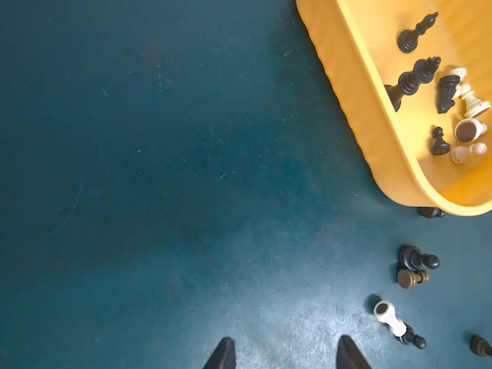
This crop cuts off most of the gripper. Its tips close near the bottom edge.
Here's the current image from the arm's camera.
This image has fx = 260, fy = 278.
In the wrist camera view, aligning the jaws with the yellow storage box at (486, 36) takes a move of 182 mm to the right and 114 mm up.
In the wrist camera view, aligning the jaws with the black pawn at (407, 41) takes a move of 113 mm to the right and 111 mm up.
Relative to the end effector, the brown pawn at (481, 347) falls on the right.
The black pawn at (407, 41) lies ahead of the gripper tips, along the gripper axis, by 216 mm.
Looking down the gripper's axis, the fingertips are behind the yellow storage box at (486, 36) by 211 mm.
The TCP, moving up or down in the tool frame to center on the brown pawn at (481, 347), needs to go 125 mm down.
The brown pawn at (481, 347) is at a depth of 238 mm.
